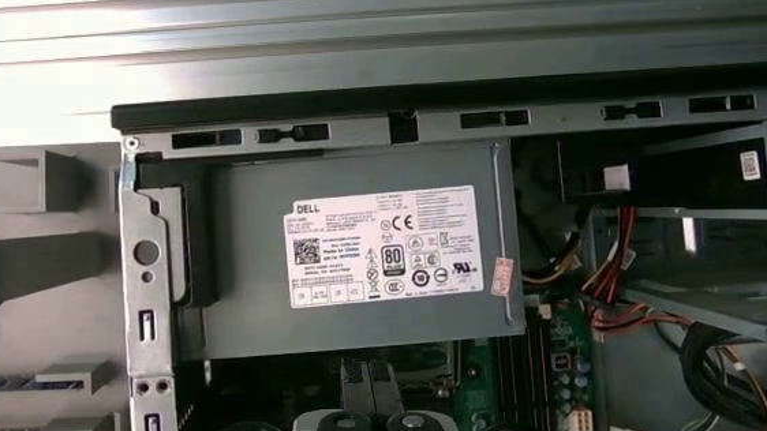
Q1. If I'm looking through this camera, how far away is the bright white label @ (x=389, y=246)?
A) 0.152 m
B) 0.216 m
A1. B

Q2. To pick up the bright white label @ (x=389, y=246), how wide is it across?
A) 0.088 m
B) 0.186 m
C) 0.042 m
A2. C

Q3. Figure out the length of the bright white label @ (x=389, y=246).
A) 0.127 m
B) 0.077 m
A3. B

